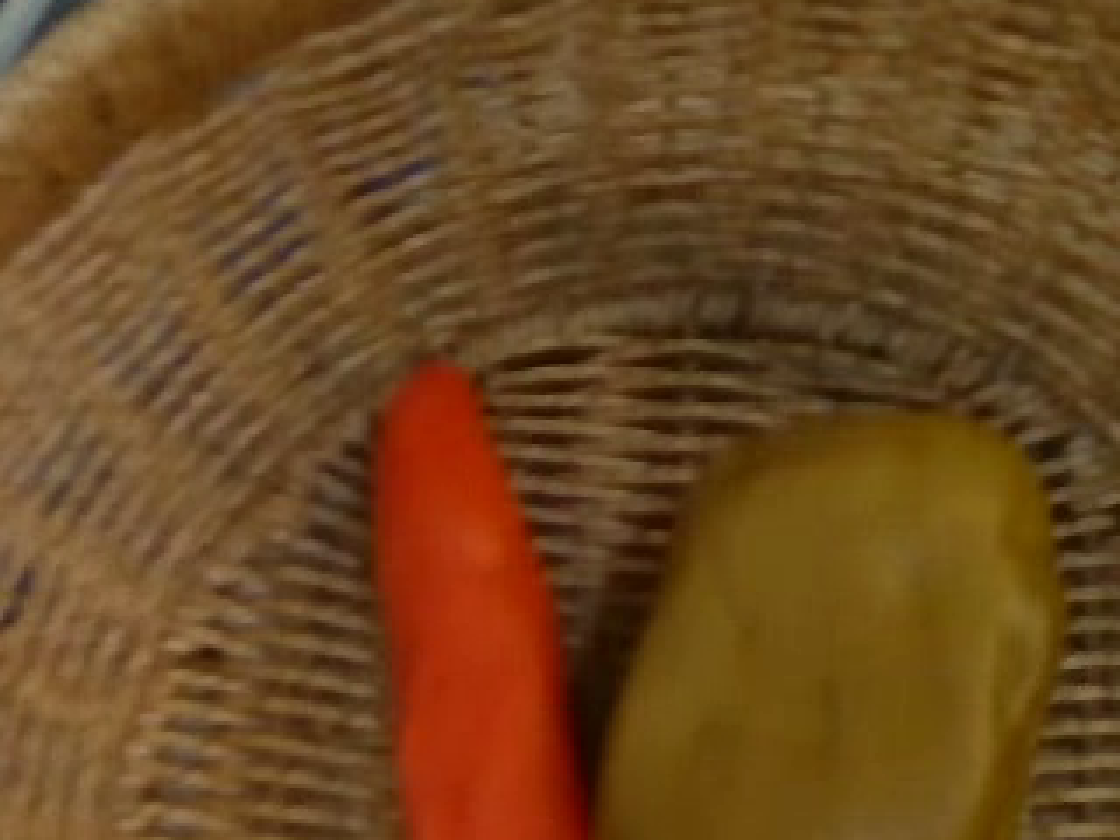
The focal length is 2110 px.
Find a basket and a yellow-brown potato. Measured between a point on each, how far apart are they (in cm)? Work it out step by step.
Basket: at (715, 152), depth ≈ 33.0 cm
Yellow-brown potato: at (824, 729), depth ≈ 27.2 cm
Offset in the image plane ≈ 8.9 cm
Depth offset = 33.0 - 27.2 = 5.8 cm
Distance = √(offset in the image plane² + depth offset²) = √(8.9² + 5.8²) = 10.6 cm
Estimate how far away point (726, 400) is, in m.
0.339
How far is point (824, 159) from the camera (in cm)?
32.6
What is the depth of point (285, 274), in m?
0.340
